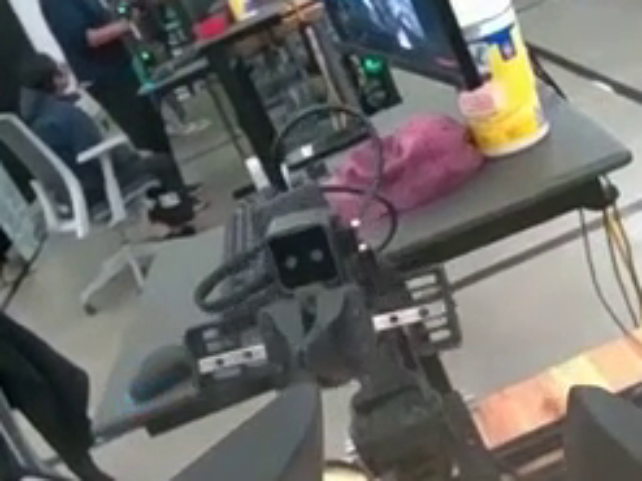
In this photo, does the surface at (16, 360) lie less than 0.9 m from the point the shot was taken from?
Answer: No.
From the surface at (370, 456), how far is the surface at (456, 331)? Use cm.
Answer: About 22.9 cm.
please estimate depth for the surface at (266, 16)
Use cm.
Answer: About 366.0 cm.
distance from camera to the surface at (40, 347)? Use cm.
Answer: About 183.5 cm.
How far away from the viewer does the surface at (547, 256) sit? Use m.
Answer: About 2.977 m.
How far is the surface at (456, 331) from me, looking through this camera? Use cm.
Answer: About 55.2 cm.
